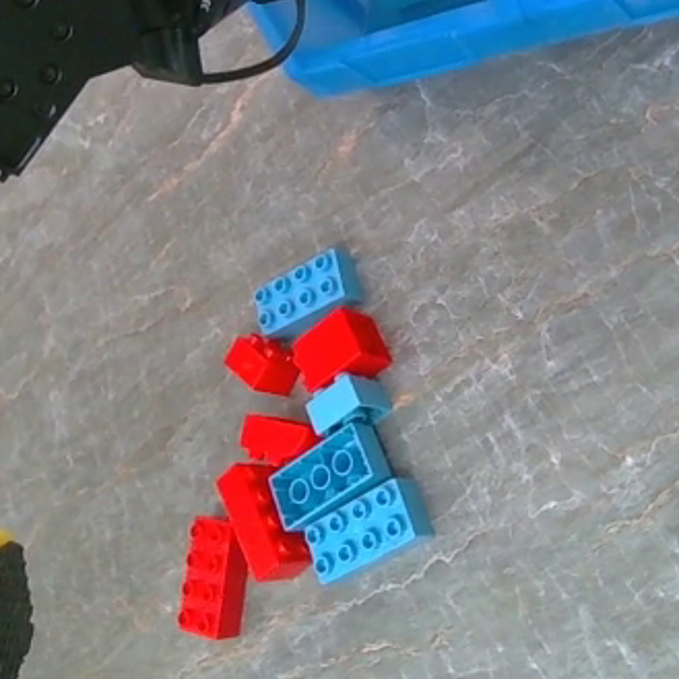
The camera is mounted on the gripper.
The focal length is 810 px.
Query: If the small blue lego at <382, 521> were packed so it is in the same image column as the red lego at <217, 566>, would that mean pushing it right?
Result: no
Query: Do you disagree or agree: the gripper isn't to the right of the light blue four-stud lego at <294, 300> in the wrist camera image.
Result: disagree
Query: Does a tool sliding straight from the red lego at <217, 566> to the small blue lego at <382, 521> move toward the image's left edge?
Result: no
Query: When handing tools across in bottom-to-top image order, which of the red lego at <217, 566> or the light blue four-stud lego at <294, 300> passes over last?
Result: the light blue four-stud lego
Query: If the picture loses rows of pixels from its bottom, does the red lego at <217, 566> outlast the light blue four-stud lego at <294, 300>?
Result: no
